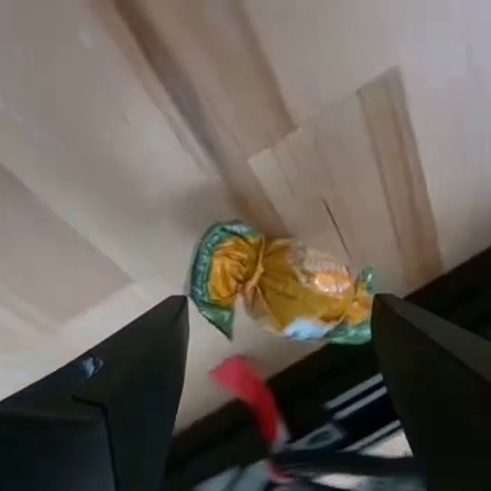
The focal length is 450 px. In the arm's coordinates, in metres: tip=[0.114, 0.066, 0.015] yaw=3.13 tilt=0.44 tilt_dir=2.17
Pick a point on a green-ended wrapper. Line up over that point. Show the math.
Green-ended wrapper: pixel (278, 285)
Spot straight below the gripper: (288, 304)
Offset right in the picture ≈ -0.002 m
Offset up in the picture ≈ 0.003 m
Picture right, in the arm's axes = (cos(yaw), sin(yaw)) = (cos(3.13), sin(3.13)) = (-1.000, 0.012)
Picture up, in the arm's axes = (-sin(yaw), cos(yaw)) = (-0.012, -1.000)
Move = offset right * picture right + offset up * picture up = -0.002 * (-1.000, 0.012) + 0.003 * (-0.012, -1.000) = (0.002, -0.003) m
Target = tip + move = (0.114, 0.066) + (0.002, -0.003) = (0.116, 0.063) m
Distance to move = sqrt(0.002^2 + (-0.003)^2) = 0.004 m
Lined up before moving (within 0.02 m)? 0.004 < 0.02, so yes
